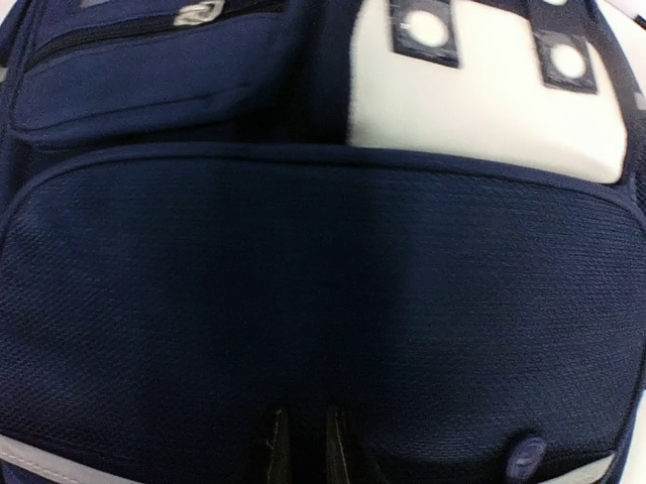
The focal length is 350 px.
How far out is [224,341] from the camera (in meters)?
0.083

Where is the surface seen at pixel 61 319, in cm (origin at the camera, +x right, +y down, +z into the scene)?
(-7.5, 2.3, 8.2)

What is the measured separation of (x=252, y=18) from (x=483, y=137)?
8.2 cm

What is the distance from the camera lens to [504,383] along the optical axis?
0.266 feet

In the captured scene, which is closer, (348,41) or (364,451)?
(364,451)

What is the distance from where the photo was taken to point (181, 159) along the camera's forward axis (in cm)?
8.8

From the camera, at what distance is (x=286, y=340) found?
8.4cm

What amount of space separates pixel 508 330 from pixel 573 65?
104mm

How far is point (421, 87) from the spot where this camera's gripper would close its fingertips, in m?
0.102

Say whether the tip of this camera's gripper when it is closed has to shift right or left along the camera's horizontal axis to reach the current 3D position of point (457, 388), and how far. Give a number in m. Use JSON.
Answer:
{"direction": "right", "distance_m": 0.035}

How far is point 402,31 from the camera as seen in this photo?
9.4cm

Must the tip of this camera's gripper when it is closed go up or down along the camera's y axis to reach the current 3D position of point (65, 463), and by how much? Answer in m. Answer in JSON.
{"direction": "down", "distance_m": 0.019}

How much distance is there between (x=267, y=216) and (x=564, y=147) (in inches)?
4.08

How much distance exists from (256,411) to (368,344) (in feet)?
0.110

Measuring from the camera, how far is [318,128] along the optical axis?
9.4 centimetres

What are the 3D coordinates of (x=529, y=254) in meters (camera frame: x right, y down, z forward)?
(0.061, 0.003, 0.086)

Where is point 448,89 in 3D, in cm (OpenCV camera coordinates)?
(4.1, -4.8, 9.5)

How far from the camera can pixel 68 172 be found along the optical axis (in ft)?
0.282

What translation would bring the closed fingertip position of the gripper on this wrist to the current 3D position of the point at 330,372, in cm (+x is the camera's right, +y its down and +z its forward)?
(0.1, -1.9, -1.1)

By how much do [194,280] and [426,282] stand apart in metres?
0.059

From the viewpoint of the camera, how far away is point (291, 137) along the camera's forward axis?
9.4 centimetres

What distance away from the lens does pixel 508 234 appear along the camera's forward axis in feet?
0.285

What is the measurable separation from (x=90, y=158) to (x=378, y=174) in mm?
83

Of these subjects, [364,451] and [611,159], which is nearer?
[364,451]
